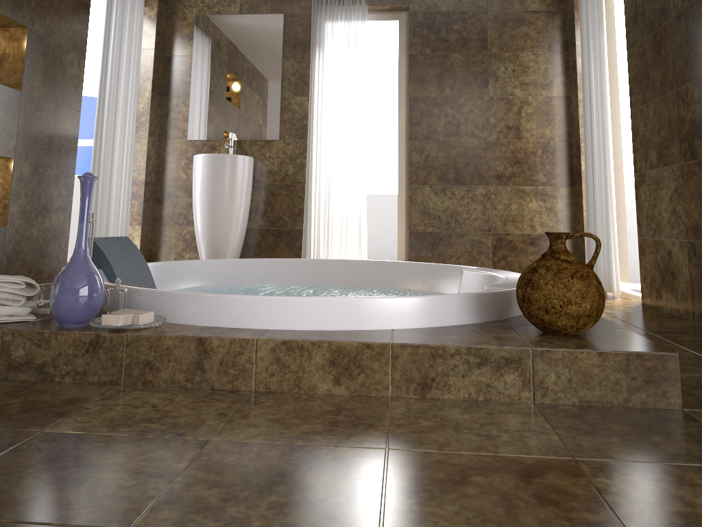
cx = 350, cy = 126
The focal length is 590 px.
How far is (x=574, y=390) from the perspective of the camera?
1383mm

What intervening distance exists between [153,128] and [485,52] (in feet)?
9.07

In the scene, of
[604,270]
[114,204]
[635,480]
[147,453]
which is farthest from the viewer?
[114,204]

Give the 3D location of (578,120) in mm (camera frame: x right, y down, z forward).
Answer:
(1714, -50, 4467)

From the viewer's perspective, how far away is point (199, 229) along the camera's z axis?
14.4 ft

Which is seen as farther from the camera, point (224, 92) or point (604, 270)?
point (224, 92)

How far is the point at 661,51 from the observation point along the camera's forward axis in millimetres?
3020

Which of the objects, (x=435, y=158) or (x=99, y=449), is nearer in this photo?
(x=99, y=449)

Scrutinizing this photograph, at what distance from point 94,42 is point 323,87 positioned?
74.3 inches

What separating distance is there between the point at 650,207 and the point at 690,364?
1.48 metres

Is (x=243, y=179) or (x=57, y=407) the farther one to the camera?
(x=243, y=179)

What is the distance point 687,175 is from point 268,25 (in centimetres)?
336

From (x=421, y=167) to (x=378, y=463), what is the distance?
3714 millimetres

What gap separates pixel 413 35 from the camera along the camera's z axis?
4869 millimetres

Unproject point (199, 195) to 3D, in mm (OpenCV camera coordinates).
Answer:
(-1121, 505, 4393)

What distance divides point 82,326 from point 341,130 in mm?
3321

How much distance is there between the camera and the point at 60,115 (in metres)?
3.52

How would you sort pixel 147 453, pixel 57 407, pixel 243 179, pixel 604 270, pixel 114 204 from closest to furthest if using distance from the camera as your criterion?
pixel 147 453, pixel 57 407, pixel 604 270, pixel 114 204, pixel 243 179

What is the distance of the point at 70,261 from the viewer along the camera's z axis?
1594 mm

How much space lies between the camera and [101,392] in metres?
1.41

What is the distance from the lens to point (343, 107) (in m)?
4.78

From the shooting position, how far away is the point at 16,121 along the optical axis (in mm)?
3120

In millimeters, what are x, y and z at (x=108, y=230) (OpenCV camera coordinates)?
(-1628, 692, 3980)
